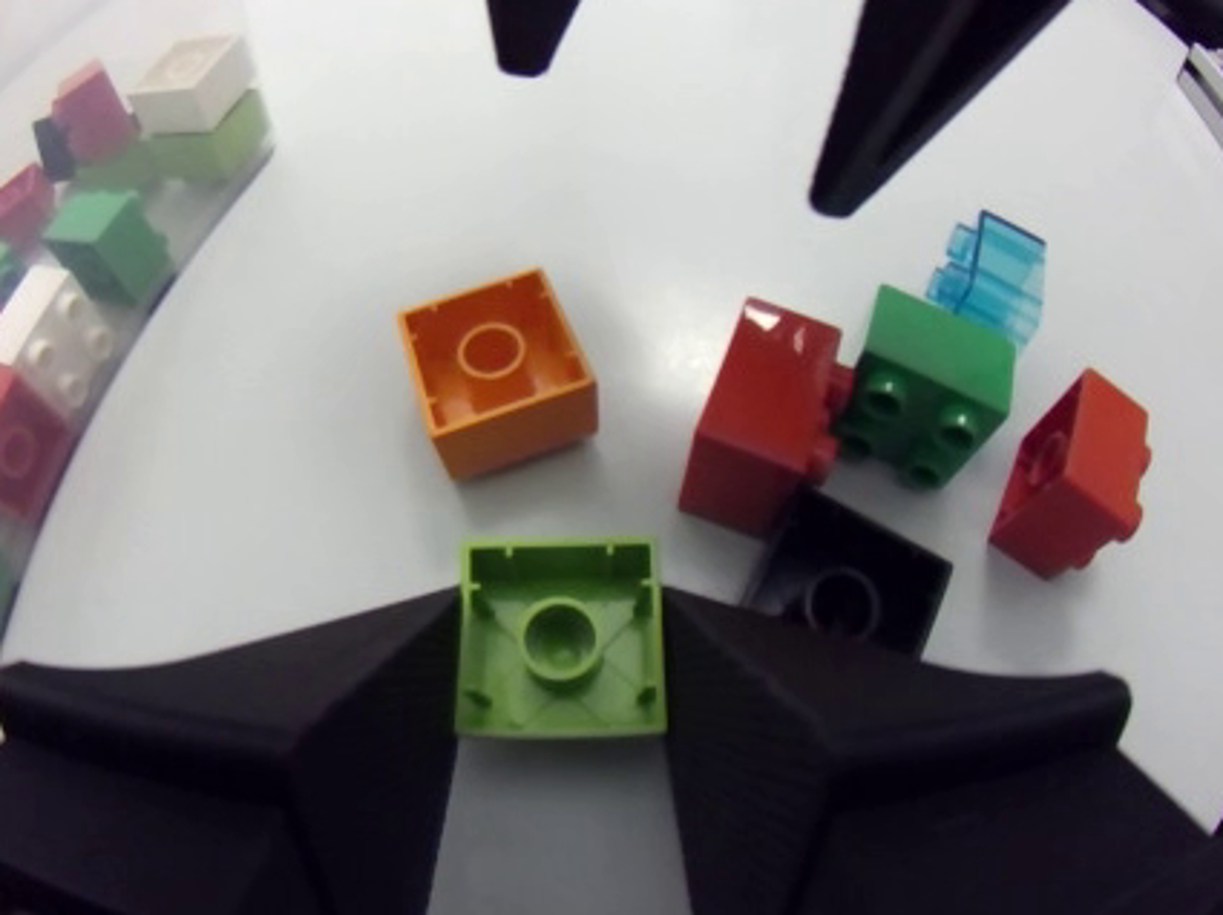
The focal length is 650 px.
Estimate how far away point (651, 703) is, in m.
0.097
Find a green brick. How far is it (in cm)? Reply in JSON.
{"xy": [559, 622], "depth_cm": 10.6}
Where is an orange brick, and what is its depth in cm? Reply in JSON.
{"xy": [507, 389], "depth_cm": 12.3}
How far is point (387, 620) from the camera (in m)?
0.079
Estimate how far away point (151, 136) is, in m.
0.144
